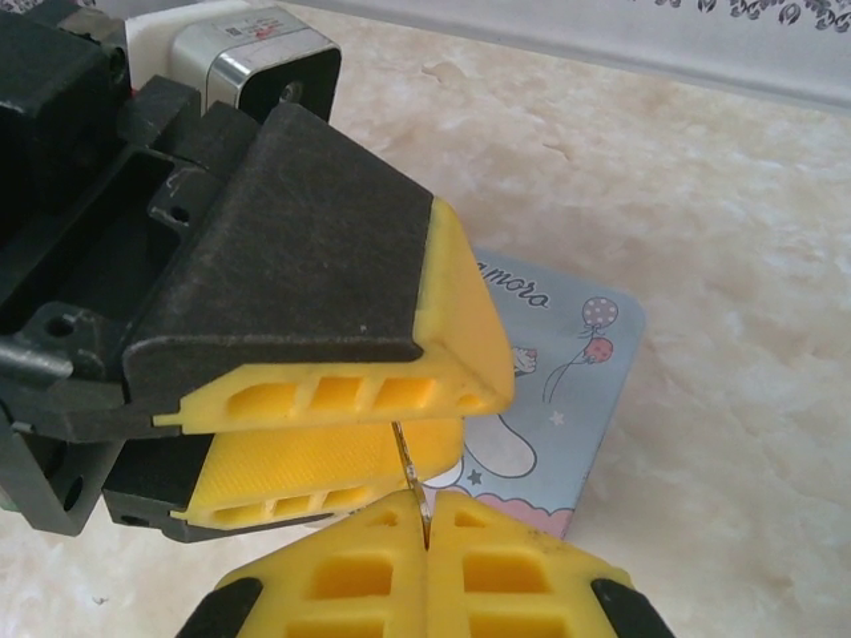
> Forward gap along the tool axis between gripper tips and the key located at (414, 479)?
0.8 inches ahead.
